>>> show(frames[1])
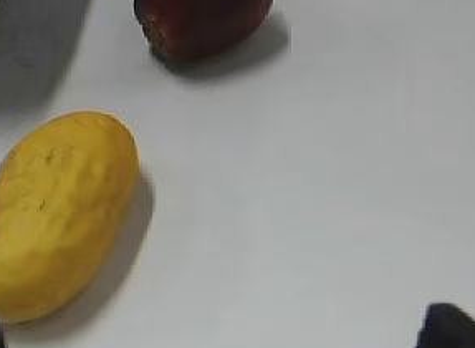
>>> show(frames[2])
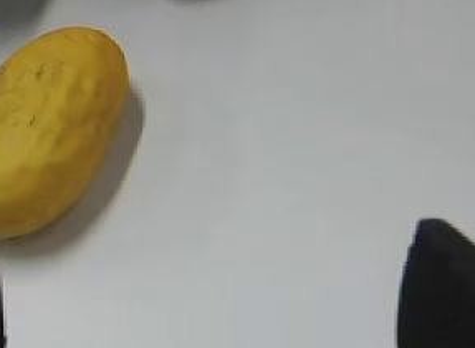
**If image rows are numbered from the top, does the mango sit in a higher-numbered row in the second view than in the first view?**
no

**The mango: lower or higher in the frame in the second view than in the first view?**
higher

